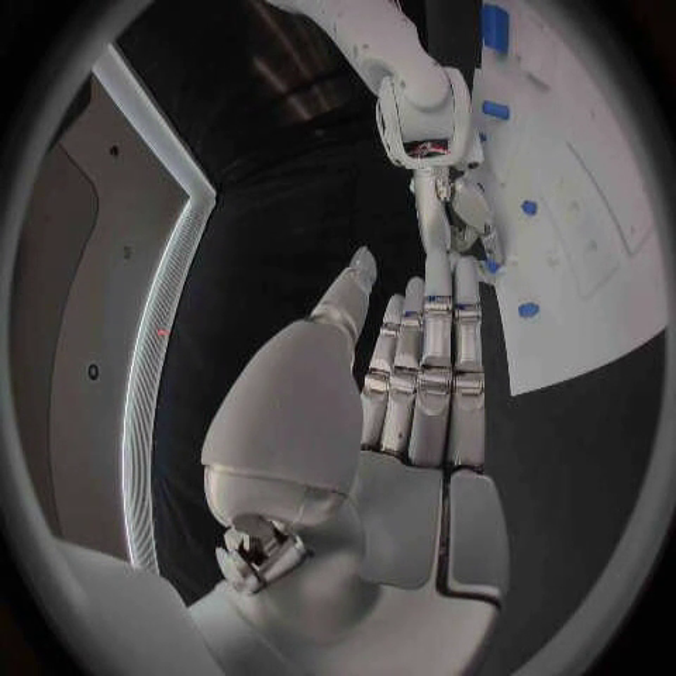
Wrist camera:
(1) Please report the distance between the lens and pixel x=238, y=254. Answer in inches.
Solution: 40.9
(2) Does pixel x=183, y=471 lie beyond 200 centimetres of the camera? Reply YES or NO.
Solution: NO
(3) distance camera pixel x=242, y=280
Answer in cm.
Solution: 96.4
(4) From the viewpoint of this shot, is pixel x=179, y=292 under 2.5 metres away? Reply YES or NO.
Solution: YES
